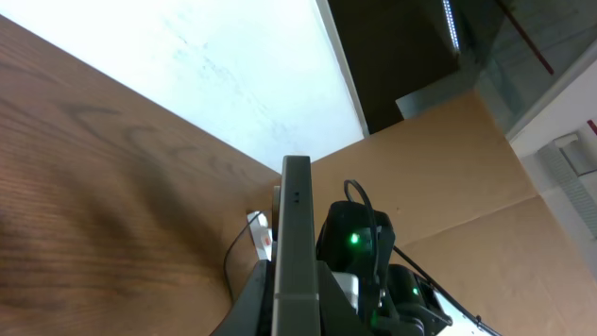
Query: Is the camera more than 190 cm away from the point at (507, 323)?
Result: no
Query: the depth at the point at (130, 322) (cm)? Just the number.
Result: 36.8
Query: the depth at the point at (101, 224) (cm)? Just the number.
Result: 38.6
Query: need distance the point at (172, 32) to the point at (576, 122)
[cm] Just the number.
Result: 348.8
